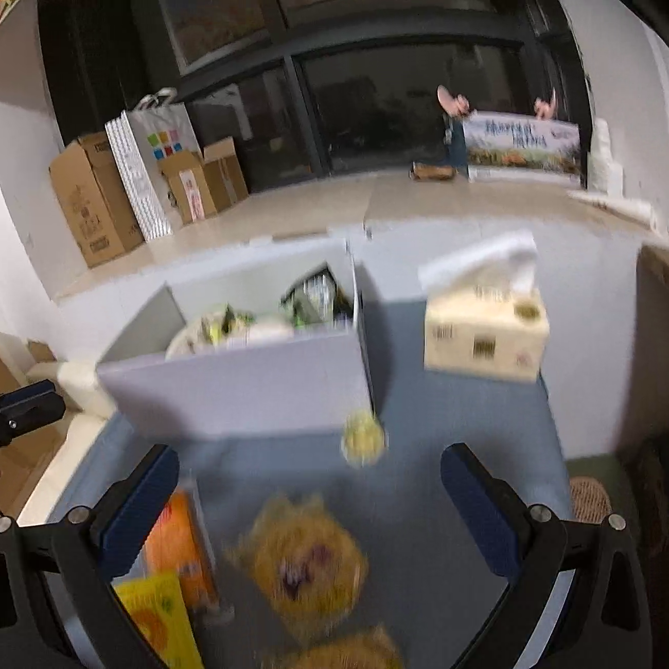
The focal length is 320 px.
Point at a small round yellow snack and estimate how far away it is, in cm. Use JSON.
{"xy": [364, 438], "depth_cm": 27.3}
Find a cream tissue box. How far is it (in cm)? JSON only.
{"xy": [485, 332], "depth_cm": 27.4}
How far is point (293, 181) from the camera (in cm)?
90.0
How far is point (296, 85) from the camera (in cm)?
66.3
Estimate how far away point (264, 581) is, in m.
0.178
